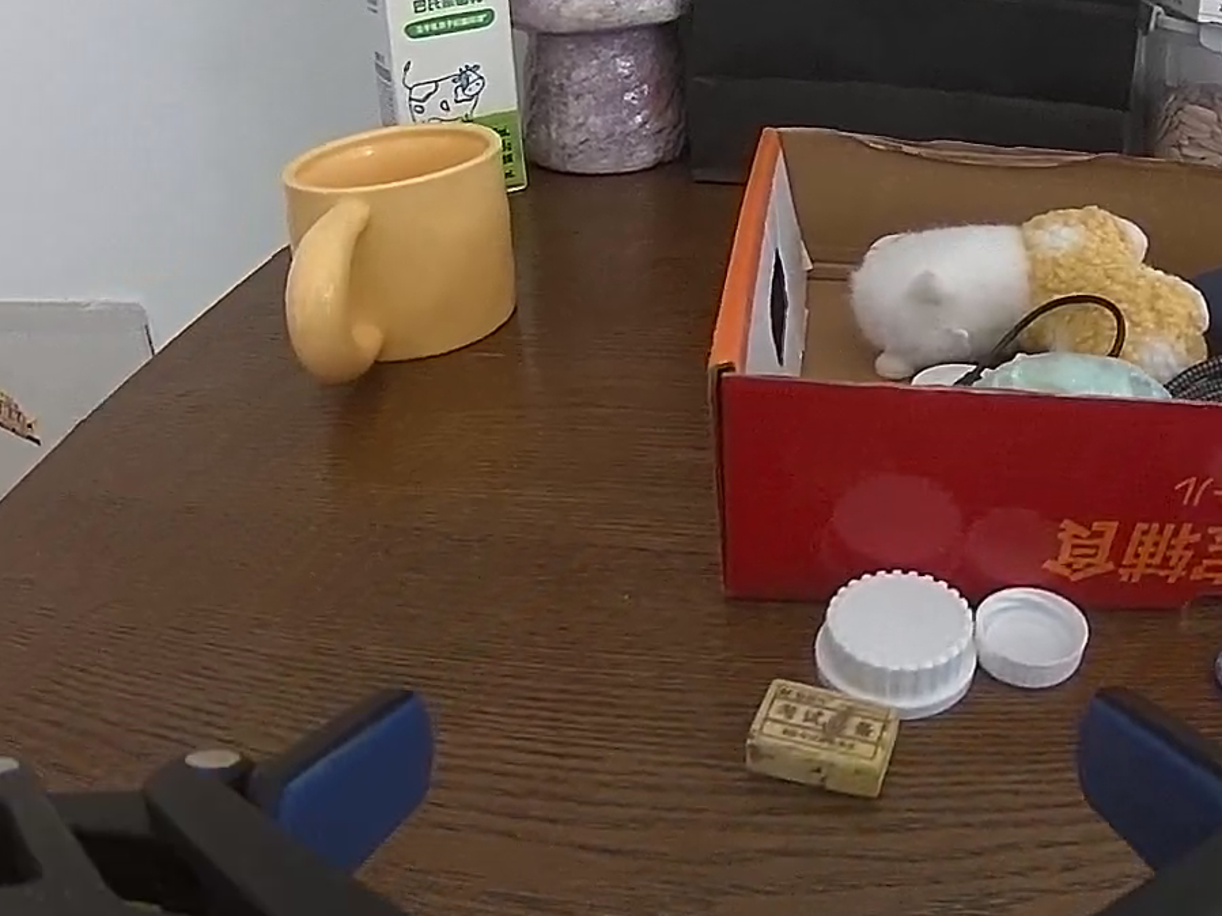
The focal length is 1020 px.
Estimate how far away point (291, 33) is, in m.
0.68
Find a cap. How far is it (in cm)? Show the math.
Position in the image: (893, 640)
Opposite edges: (828, 610), (974, 671)
Apparent span = sqrt((974 - 828)^2 + (671 - 610)^2) = 158 px
Physical span ≈ 3.9 cm
Distance from the camera = focal length * physical span / apparent span = 1020 * 3.9 / 158 = 25.2 cm
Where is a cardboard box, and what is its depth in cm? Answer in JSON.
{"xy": [847, 474], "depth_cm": 25.0}
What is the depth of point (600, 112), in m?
0.59
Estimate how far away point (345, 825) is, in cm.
10.4
